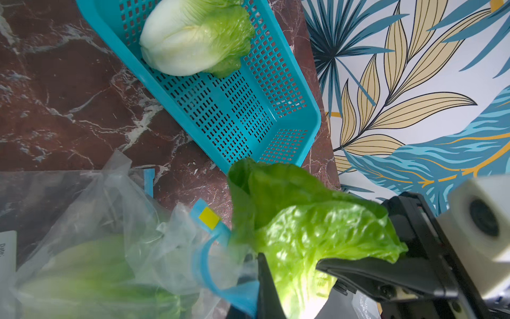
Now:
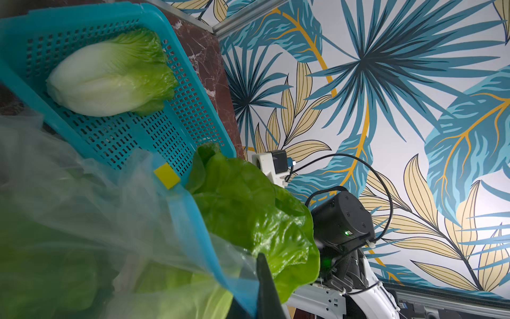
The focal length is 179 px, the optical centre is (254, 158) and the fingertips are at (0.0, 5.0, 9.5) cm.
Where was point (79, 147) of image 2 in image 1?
[171, 111]
